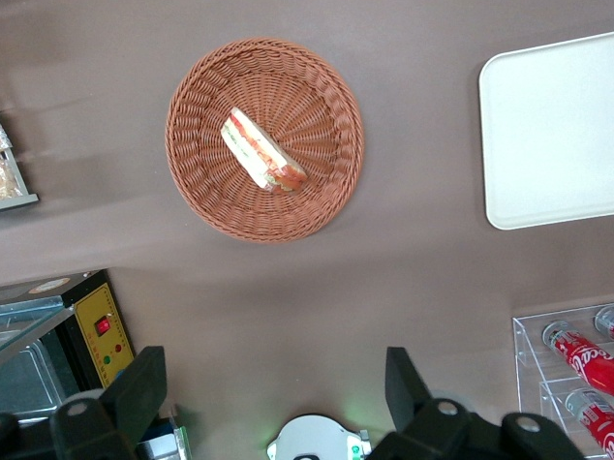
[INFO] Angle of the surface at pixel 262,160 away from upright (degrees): 82°
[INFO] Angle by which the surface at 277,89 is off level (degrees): 3°
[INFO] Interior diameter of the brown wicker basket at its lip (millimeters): 275 mm
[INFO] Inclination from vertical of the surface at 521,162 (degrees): 90°
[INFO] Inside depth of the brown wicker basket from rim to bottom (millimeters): 56 mm
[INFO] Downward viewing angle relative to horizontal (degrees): 75°
